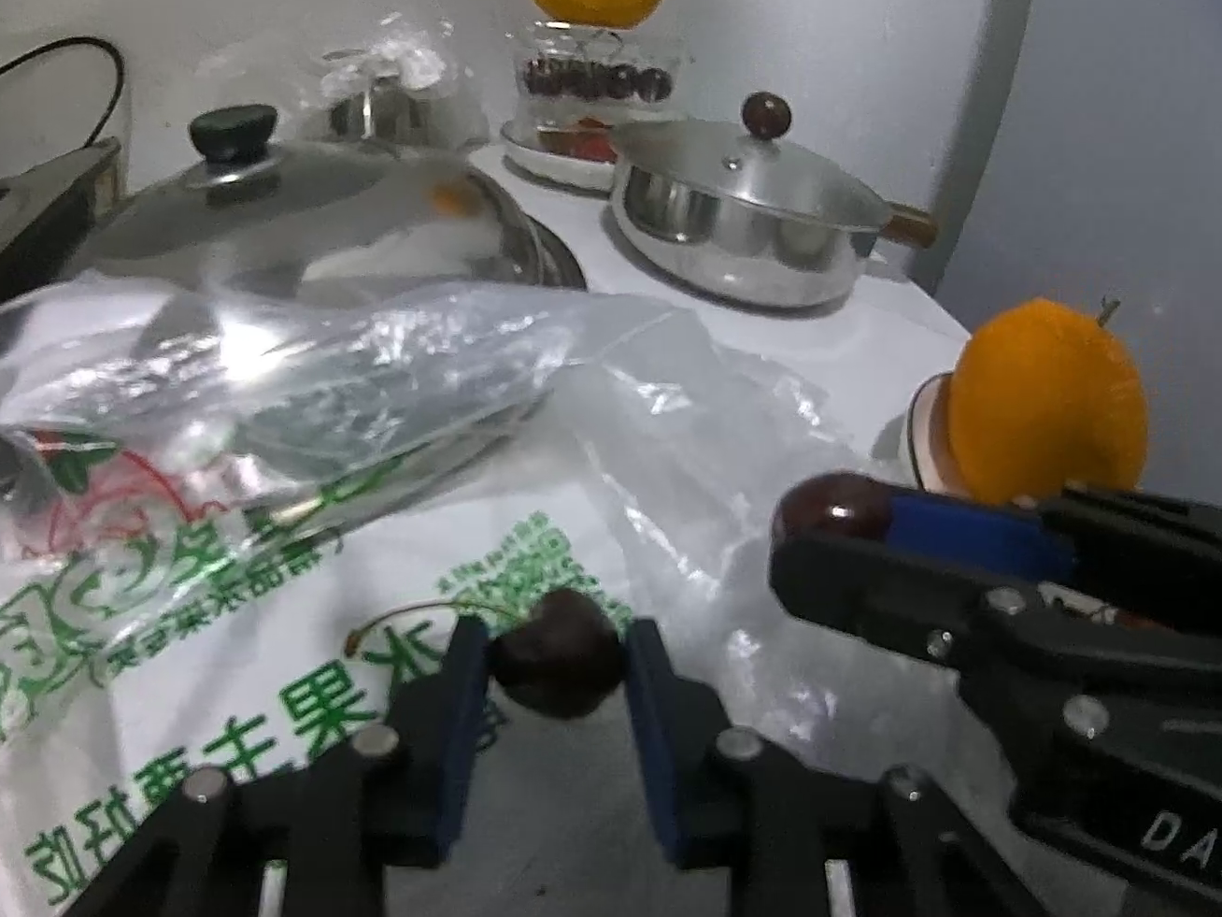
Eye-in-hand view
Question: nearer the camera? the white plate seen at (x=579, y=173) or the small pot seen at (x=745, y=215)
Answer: The small pot.

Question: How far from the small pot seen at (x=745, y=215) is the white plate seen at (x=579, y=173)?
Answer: About 17.1 cm.

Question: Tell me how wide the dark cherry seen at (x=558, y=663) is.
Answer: About 2.6 cm.

